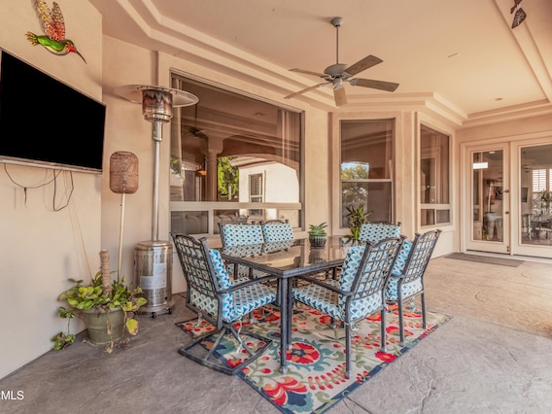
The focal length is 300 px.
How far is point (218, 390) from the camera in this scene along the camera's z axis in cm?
183

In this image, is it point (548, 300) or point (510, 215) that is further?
point (510, 215)

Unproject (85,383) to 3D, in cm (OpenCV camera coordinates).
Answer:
(-123, 113, 186)

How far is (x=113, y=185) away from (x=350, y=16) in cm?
290

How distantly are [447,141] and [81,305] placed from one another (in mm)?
7514

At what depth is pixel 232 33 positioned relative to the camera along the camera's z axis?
3395mm

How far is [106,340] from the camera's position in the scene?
7.64 feet

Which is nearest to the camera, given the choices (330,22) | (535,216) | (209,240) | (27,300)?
(27,300)

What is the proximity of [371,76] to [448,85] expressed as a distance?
4.63 ft

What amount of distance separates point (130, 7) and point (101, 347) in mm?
3005

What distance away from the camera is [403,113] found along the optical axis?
5557 mm

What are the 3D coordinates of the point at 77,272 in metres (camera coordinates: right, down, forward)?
(-1.69, 0.56, 2.46)

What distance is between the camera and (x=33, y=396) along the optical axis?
5.70 ft

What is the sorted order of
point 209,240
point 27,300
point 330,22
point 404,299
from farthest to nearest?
point 209,240, point 330,22, point 404,299, point 27,300

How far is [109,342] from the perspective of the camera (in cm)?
233

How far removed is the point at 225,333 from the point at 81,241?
1479 millimetres

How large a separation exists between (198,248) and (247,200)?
252 centimetres

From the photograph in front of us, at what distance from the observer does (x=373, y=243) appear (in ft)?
6.33

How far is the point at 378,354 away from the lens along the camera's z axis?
232 cm

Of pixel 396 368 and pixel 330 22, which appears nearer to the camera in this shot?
pixel 396 368

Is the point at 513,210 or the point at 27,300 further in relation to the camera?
the point at 513,210

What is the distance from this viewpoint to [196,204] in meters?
3.83

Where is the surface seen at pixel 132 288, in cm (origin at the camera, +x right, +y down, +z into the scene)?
(-156, 88, 317)
